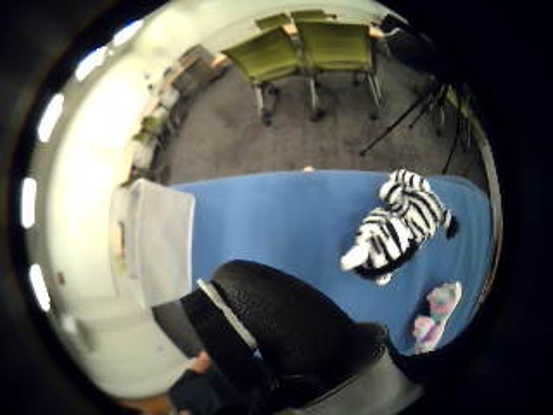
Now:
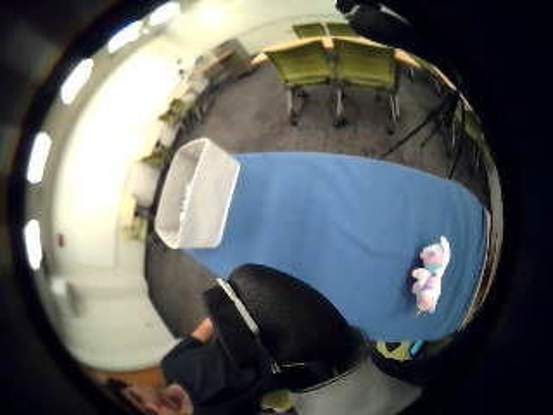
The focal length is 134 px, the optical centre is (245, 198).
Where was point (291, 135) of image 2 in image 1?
[266, 137]
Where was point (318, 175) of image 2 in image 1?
[288, 207]
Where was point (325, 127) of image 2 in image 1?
[302, 122]
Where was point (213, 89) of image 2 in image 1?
[184, 99]
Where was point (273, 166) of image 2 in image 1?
[231, 198]
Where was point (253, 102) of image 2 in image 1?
[224, 108]
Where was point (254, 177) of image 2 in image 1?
[212, 213]
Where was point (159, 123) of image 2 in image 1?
[134, 143]
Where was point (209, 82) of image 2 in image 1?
[179, 93]
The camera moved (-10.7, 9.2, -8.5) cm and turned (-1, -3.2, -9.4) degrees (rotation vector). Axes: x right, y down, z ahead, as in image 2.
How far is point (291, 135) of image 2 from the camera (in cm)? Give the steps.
Match in image 1: (266, 137)
Lens distortion: too large to triangulate
Estimated depth ≈ 124.4 cm
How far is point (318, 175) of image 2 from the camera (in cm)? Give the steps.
Match in image 1: (288, 207)
Lens distortion: too large to triangulate
Estimated depth ≈ 34.2 cm
